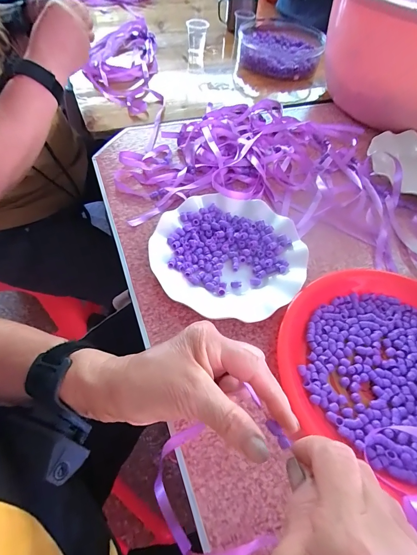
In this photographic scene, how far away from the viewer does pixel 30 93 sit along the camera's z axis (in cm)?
41.7

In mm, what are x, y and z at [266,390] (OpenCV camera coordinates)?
(41, 80, 222)

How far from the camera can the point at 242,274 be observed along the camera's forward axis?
0.373m

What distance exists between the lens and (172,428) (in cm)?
27.9

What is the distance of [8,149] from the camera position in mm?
401

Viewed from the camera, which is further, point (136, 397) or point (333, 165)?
point (333, 165)

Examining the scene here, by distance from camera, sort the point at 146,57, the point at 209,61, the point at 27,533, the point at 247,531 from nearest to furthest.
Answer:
the point at 27,533, the point at 247,531, the point at 146,57, the point at 209,61

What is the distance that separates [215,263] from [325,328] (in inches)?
5.65

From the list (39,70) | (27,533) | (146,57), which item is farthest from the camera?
(146,57)

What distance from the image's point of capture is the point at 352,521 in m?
0.139

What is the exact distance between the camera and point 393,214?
0.465 metres

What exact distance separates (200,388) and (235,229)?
0.242 meters

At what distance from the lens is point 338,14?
0.562m

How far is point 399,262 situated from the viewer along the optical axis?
410mm

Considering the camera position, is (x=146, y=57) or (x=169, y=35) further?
(x=169, y=35)

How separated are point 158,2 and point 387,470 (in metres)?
1.279

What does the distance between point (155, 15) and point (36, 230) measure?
0.775 metres

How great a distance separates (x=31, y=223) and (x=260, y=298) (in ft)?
1.562

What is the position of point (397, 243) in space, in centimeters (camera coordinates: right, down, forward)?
(25.8, -4.7, 42.7)

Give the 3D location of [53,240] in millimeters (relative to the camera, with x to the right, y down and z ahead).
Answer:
(-304, -72, 615)

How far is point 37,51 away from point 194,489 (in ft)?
1.860

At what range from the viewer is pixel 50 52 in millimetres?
432

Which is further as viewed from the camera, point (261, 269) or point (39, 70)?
point (39, 70)
